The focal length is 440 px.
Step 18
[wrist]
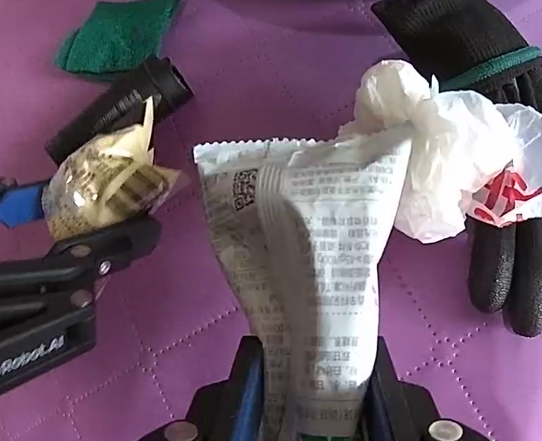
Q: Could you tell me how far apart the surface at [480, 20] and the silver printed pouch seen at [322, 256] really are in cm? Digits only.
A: 12.5
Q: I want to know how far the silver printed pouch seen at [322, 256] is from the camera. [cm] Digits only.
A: 10.6
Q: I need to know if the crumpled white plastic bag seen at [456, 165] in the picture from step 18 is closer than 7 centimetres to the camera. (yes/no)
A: no
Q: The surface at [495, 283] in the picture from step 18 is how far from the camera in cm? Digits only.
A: 13.8
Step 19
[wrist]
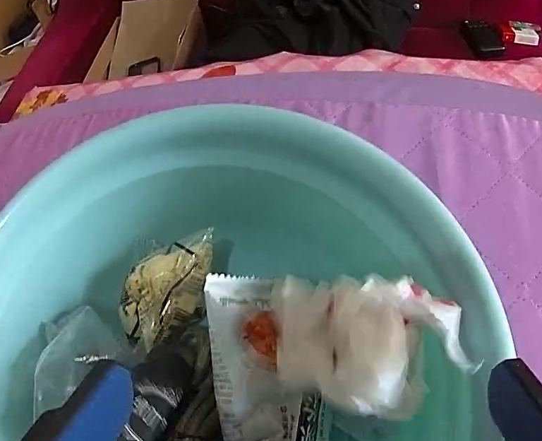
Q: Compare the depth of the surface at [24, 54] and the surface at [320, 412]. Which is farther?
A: surface at [24, 54]
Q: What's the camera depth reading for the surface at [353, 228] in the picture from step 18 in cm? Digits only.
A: 10.8
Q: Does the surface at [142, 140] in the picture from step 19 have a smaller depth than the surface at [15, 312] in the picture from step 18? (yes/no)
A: no
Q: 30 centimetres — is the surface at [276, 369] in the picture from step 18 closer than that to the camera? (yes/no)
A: yes
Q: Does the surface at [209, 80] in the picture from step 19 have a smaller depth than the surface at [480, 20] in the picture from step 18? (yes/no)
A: no
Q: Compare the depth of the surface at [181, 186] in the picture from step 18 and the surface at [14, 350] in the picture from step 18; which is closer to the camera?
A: surface at [14, 350] in the picture from step 18
